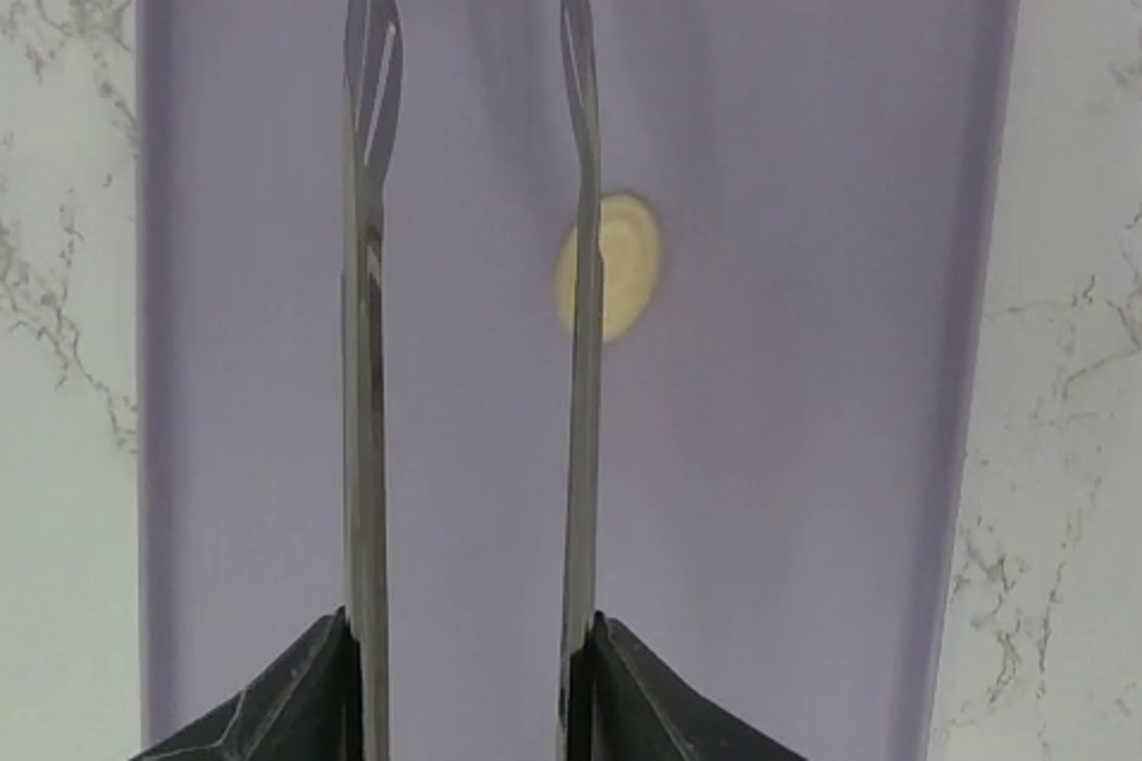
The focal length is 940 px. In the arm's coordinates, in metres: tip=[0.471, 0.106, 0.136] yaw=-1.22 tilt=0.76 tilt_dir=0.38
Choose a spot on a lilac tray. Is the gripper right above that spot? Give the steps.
Lilac tray: pixel (804, 84)
Going straight down, the gripper lands at: (482, 541)
Error right in the picture ≈ 0.085 m
Error up in the picture ≈ 0.121 m
Picture right, in the arm's axes = (cos(yaw), sin(yaw)) = (cos(-1.22), sin(-1.22)) = (0.344, -0.939)
Picture up, in the arm's axes = (-sin(yaw), cos(yaw)) = (0.939, 0.344)
Move = error right · picture right + error up · picture up = 0.085 · (0.344, -0.939) + 0.121 · (0.939, 0.344) = (0.143, -0.038) m
New position = tip + move = (0.471, 0.106) + (0.143, -0.038) = (0.614, 0.068) m
Distance to move = √(0.143² + (-0.038)²) = 0.148 m
Lined up (within 0.02 m)? 0.148 ≥ 0.02, so no
